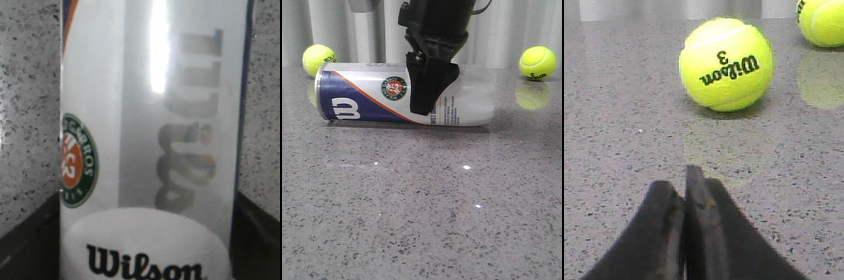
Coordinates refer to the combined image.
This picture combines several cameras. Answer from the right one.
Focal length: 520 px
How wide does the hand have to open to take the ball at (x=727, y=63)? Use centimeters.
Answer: Around 7.0 centimeters across.
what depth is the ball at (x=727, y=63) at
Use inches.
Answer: About 14.7 inches.
